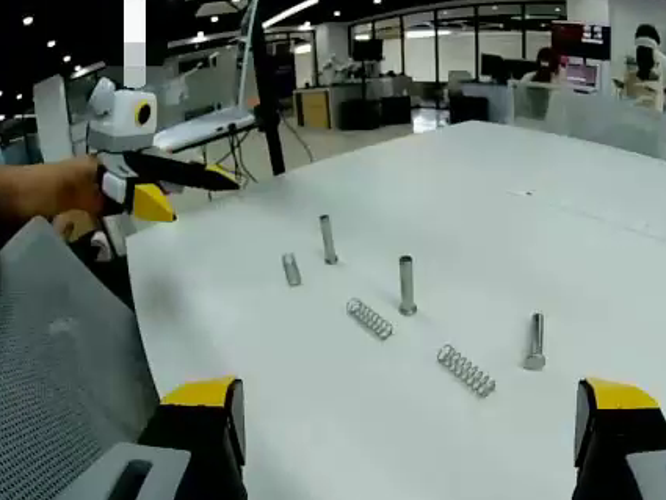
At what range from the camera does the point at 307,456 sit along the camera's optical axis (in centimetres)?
18.9

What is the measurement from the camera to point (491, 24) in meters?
4.187

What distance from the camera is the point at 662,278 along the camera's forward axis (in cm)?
24.2

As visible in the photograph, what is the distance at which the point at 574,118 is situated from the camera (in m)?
0.883

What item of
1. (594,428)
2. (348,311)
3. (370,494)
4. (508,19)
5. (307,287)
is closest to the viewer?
(594,428)

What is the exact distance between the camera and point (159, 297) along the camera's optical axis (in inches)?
15.02

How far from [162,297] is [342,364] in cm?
25.8

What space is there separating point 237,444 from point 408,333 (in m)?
0.210

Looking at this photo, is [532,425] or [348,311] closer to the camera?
[532,425]

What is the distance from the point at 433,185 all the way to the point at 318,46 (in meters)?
5.973

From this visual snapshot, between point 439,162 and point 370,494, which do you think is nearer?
point 370,494

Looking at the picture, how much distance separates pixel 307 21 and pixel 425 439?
21.642 ft

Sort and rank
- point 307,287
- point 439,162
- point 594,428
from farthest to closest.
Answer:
point 439,162 → point 307,287 → point 594,428

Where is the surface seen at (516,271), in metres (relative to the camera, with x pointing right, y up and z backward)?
(0.195, -0.025, -0.318)

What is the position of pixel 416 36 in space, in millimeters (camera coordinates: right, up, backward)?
(1317, 3825, -4932)

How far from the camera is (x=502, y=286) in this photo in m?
0.303

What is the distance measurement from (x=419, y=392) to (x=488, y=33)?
6051 millimetres

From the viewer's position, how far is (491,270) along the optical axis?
330mm

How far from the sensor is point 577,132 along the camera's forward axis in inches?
34.89

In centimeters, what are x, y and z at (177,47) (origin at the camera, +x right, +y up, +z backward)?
(-315.0, 367.8, -494.9)

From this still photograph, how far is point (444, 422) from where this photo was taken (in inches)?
7.61

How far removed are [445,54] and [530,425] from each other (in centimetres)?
609.6
